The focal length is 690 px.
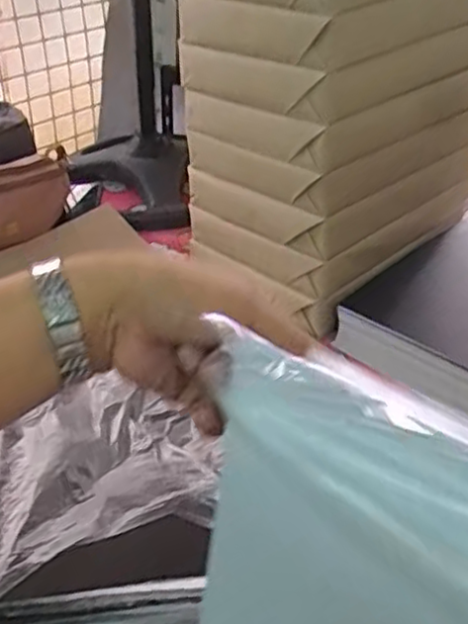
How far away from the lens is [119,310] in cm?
33.5

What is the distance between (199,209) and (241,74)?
8.66 inches

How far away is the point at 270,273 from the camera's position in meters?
0.97

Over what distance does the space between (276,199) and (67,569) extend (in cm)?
52.6

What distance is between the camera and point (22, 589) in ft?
1.88

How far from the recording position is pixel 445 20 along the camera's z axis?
88.6 centimetres

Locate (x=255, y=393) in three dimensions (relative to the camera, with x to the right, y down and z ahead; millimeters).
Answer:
(9, 35, 304)

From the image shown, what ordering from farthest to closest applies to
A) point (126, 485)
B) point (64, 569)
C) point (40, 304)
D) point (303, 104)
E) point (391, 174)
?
1. point (391, 174)
2. point (303, 104)
3. point (126, 485)
4. point (64, 569)
5. point (40, 304)

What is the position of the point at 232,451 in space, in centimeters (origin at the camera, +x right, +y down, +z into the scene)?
(-0.1, 6.8, 34.4)

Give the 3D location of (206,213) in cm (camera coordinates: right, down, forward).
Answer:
(-4.1, -14.7, 102.1)

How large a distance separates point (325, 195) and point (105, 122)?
0.83 meters

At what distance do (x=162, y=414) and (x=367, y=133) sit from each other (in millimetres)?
427

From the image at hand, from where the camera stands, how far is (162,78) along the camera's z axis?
1487mm

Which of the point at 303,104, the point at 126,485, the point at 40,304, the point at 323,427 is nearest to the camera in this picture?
the point at 323,427

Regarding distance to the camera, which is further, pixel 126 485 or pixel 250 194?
pixel 250 194

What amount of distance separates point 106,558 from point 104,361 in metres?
0.30

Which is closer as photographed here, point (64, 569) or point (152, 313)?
point (152, 313)

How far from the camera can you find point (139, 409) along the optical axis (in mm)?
767

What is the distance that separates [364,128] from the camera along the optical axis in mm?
852

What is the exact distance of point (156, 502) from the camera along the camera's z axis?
0.62 metres

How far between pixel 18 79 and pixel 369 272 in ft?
2.69

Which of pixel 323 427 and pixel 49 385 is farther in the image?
pixel 49 385

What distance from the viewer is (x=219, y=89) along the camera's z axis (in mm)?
930
